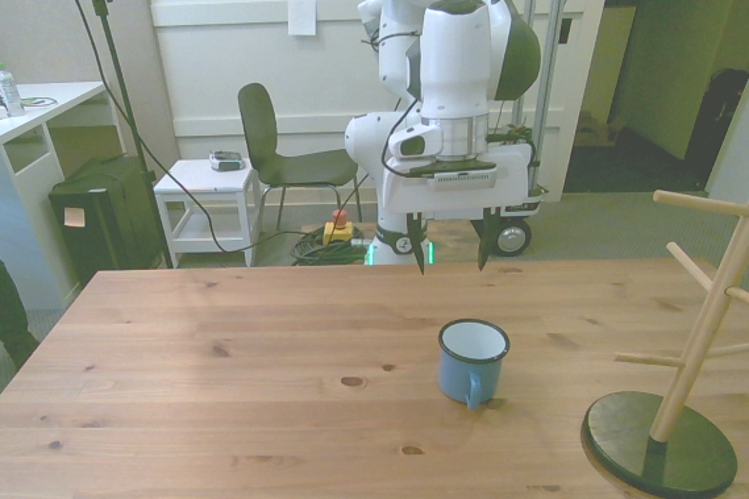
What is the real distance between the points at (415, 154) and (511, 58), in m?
0.183
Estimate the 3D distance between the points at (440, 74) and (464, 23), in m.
0.058
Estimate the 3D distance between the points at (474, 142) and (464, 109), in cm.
4.3
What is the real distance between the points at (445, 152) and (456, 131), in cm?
2.8
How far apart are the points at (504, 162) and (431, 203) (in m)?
0.108
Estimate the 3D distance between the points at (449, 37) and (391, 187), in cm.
19.1
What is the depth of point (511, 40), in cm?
67.9
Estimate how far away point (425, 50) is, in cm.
63.0
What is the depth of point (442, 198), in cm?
70.8
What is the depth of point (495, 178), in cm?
69.3
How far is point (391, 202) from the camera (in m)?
0.713
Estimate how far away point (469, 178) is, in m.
0.697
